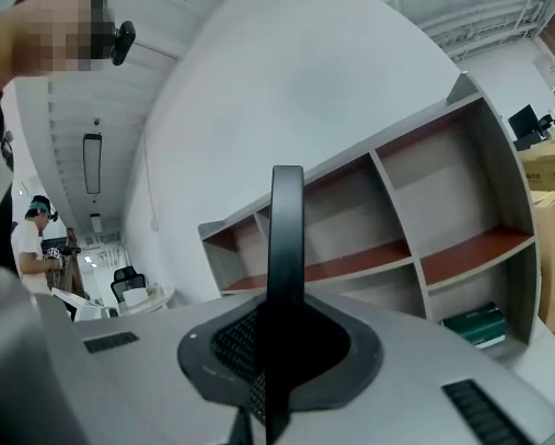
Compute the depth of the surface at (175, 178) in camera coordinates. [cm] The surface at (175, 178) appears at a camera distance of 98.6 cm.
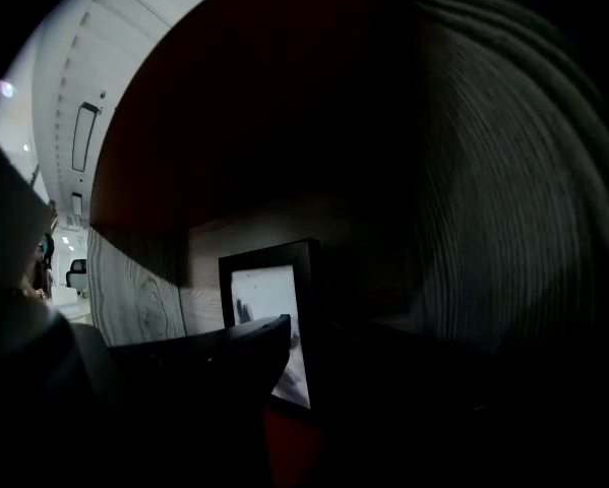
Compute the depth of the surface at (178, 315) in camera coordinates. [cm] The surface at (178, 315) appears at a camera distance of 18.9 cm.
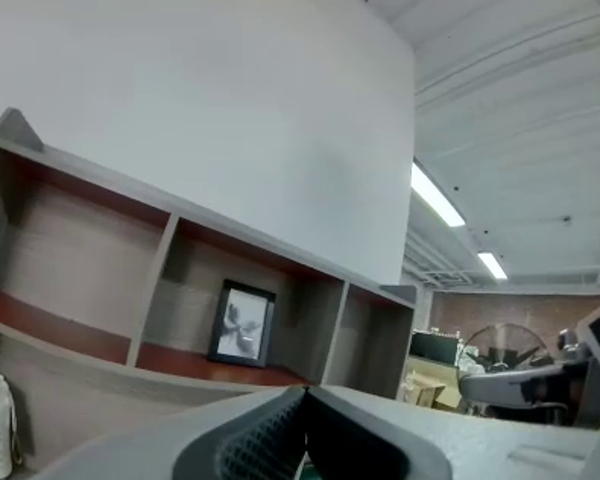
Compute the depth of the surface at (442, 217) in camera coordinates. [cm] The surface at (442, 217) appears at a camera distance of 216.3 cm.
